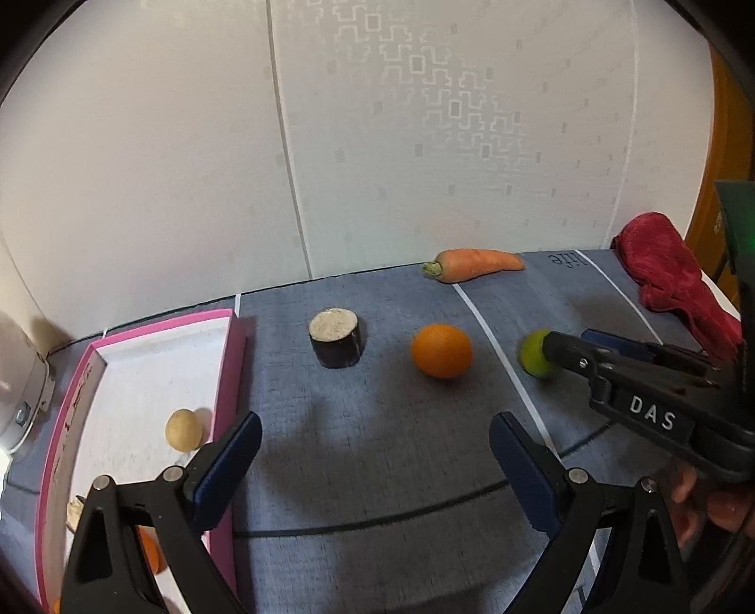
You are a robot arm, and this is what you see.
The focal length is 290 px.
Q: Before I do anything, I need to know how wide the carrot at x=454, y=265 is. Measure in mm.
A: approximately 26 millimeters
Q: Depth of the carrot at x=454, y=265 from the viewer, in mm?
A: approximately 235 millimeters
Q: What depth does the camera see the beige ball at x=184, y=427 at, in mm?
A: approximately 141 millimeters
